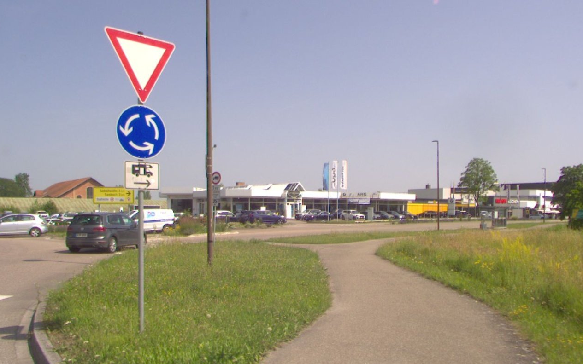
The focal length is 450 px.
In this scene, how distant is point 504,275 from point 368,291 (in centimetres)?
309

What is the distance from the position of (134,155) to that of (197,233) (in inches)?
1059

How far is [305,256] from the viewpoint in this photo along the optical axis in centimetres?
1507

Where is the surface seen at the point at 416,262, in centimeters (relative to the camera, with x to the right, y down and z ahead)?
(370, 228, 1330)

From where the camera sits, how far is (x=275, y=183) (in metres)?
78.6

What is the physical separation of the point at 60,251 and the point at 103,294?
35.6ft

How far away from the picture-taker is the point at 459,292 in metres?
9.08

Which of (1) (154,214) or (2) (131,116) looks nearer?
(2) (131,116)

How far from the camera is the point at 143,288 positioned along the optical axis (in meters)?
7.34

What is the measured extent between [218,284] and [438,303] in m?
4.16

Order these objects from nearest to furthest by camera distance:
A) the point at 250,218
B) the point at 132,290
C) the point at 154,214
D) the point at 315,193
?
the point at 132,290 → the point at 154,214 → the point at 250,218 → the point at 315,193

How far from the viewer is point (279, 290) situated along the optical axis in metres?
8.54

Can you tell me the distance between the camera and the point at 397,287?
9627 mm

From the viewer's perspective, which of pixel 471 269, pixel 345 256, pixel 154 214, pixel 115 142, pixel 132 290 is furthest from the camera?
pixel 154 214

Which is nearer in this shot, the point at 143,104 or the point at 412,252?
the point at 143,104

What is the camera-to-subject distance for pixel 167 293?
7442mm

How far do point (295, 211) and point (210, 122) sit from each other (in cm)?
6507

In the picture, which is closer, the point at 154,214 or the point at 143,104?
the point at 143,104

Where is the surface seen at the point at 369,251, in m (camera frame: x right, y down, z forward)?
(3.44, 2.96, 19.88)

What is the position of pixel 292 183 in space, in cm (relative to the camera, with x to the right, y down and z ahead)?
(15, 28, 7491)

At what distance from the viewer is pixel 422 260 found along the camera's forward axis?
13.5m

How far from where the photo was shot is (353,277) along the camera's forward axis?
36.7 ft

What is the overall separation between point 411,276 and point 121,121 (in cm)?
846
